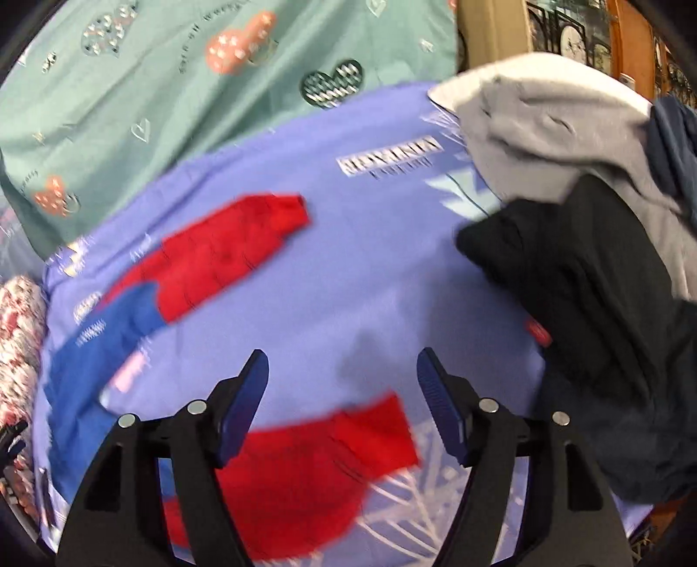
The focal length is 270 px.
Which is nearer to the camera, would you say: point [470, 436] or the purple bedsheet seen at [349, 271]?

Point [470, 436]

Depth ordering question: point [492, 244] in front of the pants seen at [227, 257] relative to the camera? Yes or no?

Yes

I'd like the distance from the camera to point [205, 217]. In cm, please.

36.7 centimetres

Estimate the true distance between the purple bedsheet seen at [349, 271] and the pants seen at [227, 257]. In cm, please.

15.0 centimetres

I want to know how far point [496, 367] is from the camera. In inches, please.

8.0 inches

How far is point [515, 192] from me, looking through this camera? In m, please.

0.304 metres

